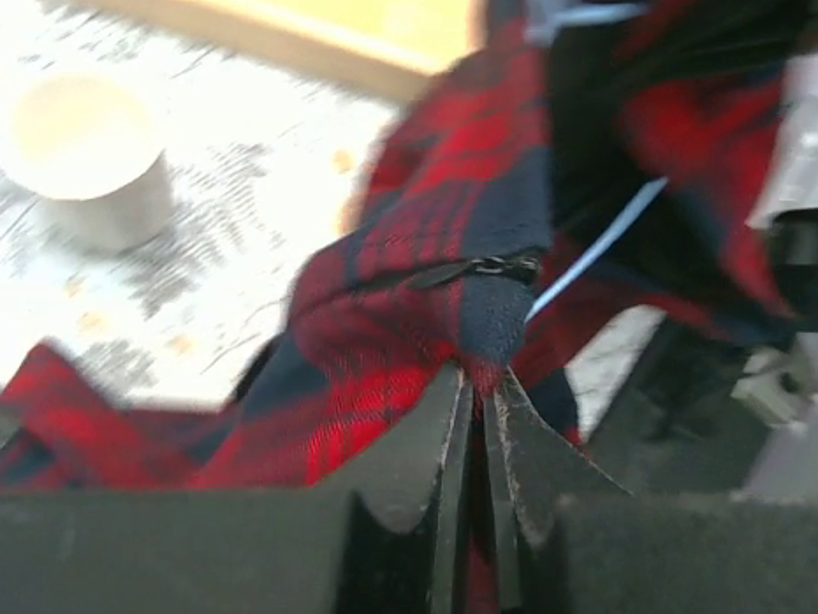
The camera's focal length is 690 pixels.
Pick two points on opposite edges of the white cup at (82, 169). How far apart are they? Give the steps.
Actual span ≈ 11.5 cm
Endpoints: (67, 71), (95, 250)
Apparent span = √((95 - 67)² + (250 - 71)²) = 181 px
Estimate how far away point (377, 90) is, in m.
0.558
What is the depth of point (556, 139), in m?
0.312
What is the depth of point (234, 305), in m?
0.482
